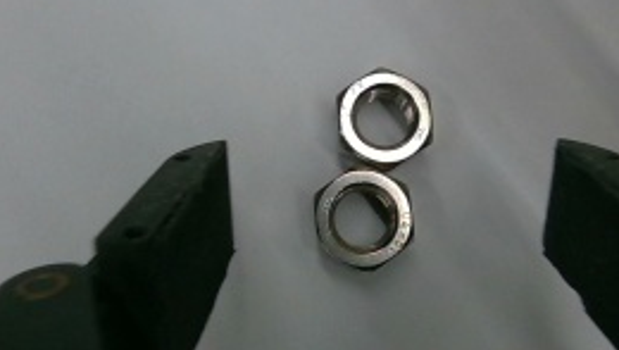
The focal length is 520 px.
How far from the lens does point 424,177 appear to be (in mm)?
123

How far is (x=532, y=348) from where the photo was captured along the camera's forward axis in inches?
4.66

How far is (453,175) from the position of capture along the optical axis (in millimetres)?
123

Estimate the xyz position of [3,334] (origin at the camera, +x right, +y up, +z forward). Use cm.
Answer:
(-3.2, -1.7, 5.8)

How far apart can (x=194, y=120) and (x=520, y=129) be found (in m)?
0.080

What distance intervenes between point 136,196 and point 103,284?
0.015 metres

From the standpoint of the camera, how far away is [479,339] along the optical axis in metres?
0.119

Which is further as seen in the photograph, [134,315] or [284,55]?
[284,55]

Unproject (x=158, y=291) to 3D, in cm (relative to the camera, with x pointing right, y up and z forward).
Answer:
(-1.9, -1.4, 6.7)

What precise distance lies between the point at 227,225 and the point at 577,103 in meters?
0.090

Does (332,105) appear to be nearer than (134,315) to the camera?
No

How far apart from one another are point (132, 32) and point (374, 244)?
7.9 cm

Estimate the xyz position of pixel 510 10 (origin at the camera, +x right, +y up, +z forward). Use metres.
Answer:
(0.052, 0.042, 0.126)

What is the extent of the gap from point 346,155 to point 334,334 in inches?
1.63

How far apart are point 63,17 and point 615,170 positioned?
128mm

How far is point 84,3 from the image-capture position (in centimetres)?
13.1

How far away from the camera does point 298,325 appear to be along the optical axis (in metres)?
0.121

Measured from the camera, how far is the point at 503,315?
11.9 cm

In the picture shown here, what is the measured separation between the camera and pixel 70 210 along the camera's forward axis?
126 mm

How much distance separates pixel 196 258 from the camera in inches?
3.15

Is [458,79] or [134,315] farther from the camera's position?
[458,79]
